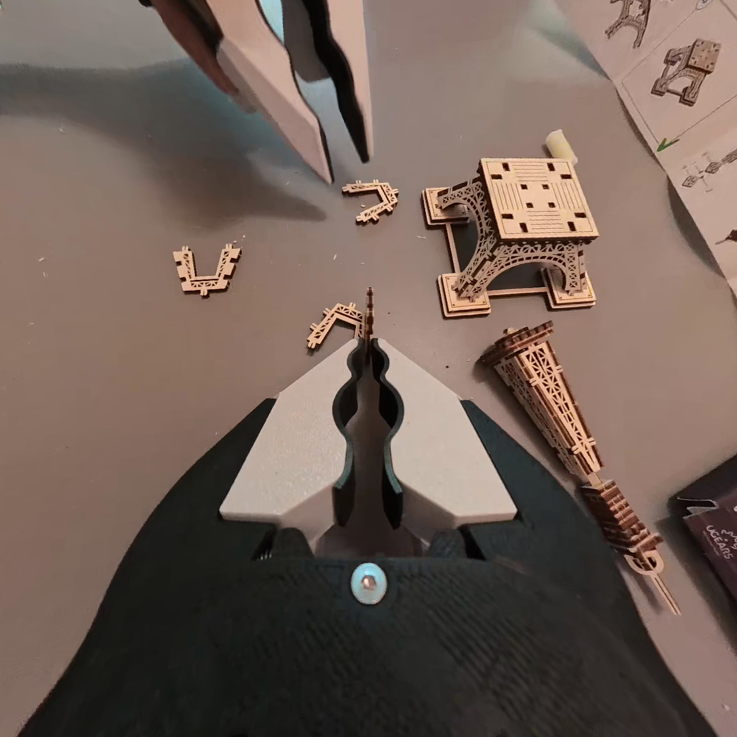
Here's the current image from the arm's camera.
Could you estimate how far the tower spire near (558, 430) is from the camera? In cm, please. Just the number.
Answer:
13.4
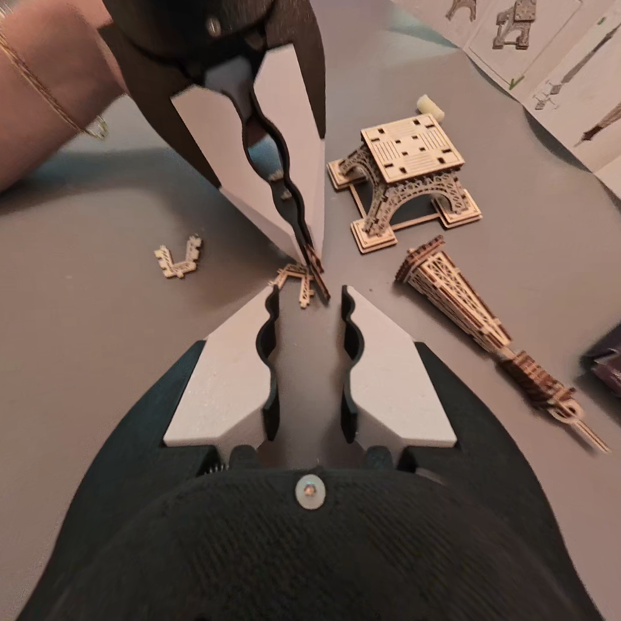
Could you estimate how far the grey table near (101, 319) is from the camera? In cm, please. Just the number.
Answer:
18.0
